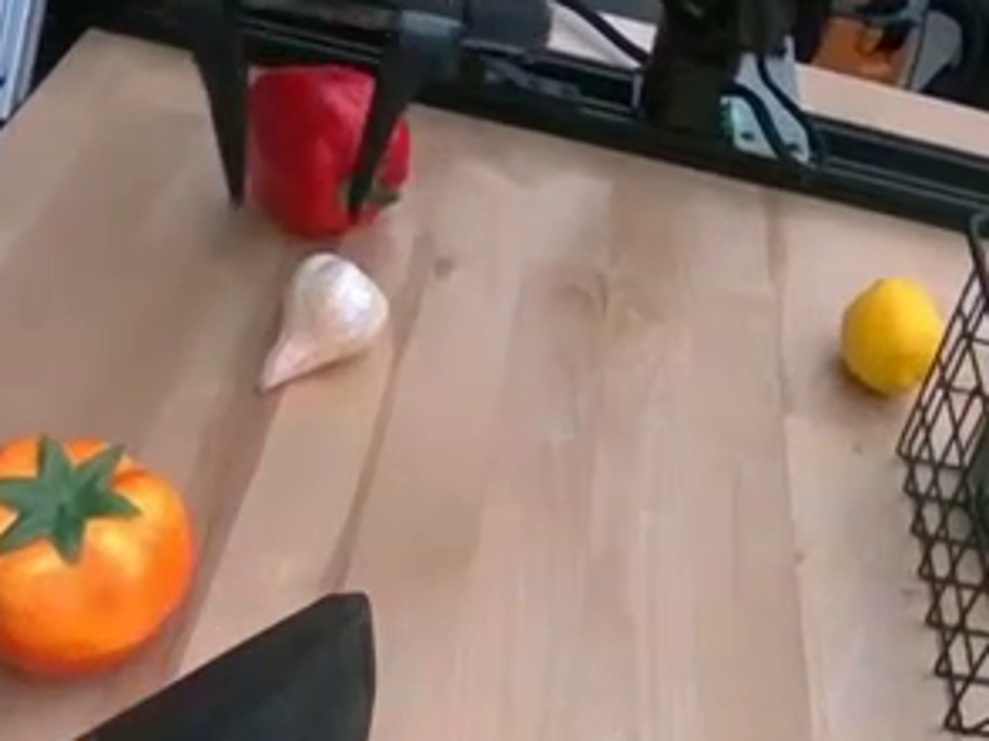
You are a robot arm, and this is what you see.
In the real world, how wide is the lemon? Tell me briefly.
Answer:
Around 51 mm across.
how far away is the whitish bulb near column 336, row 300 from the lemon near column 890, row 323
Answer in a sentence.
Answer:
They're about 272 mm apart.
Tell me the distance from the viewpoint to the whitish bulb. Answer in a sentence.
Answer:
The camera is 469 mm from the whitish bulb.
